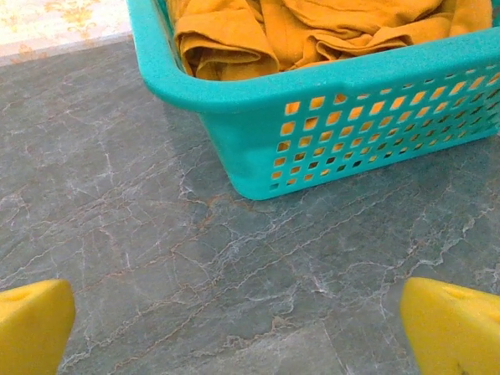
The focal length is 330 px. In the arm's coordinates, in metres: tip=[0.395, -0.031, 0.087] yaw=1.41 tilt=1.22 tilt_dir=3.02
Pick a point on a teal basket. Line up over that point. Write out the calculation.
Teal basket: at (291, 131)
Going straight down, the gripper lands at: (251, 361)
Error right in the image ≈ 0.023 m
Error up in the image ≈ 0.070 m
Image right, in the arm's axes = (cos(yaw), sin(yaw)) = (cos(1.41), sin(1.41)) = (0.160, 0.987)
Image up, in the arm's axes = (-sin(yaw), cos(yaw)) = (-0.987, 0.160)
Move = error right × image right + error up × image up = 0.023 × (0.160, 0.987) + 0.070 × (-0.987, 0.160) = (-0.065, 0.034) m
New position = tip + move = (0.395, -0.031) + (-0.065, 0.034) = (0.330, 0.003) m
Distance to move = √((-0.065)² + 0.034²) = 0.073 m
Lined up before the move (within 0.02 m)? 0.073 ≥ 0.02, so no
